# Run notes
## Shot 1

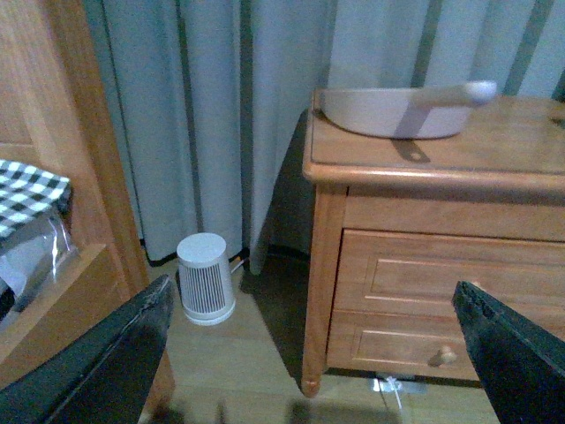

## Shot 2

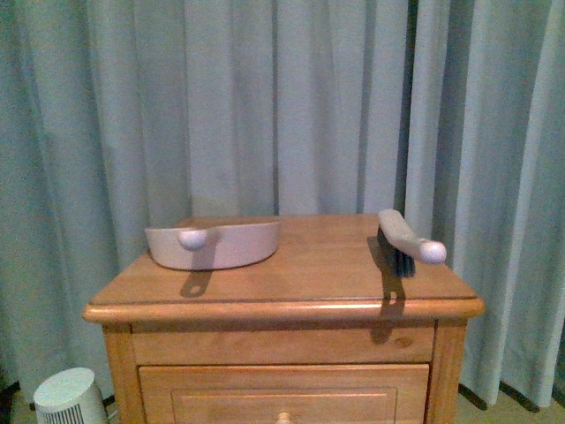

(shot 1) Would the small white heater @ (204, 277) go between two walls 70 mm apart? No.
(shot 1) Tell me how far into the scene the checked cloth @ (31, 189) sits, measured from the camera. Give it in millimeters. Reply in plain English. Its depth is about 377 mm.
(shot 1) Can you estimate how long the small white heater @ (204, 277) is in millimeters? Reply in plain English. Roughly 214 mm at its longest.
